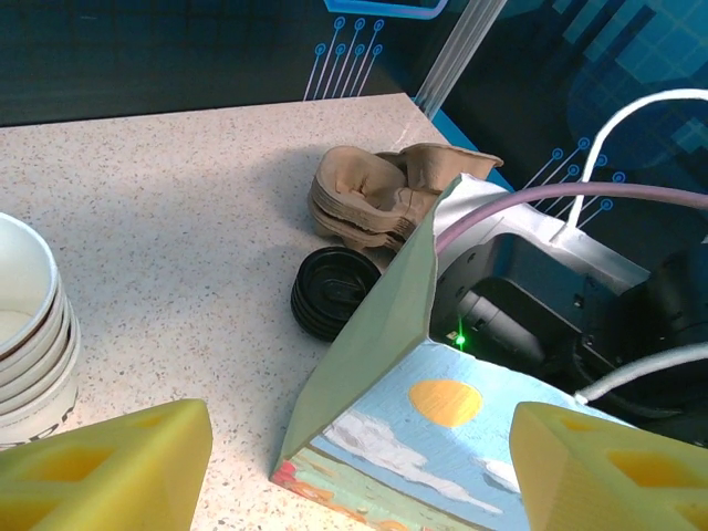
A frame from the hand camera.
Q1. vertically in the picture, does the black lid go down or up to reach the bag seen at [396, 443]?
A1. Down.

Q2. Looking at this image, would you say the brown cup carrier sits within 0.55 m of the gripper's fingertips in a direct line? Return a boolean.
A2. True

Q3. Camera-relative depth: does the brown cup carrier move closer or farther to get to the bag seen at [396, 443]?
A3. Closer.

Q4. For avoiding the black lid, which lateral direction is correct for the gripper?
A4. Right.

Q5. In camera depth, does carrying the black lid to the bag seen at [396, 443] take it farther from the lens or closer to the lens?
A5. Closer.

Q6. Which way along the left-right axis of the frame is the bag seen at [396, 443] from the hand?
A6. Right.

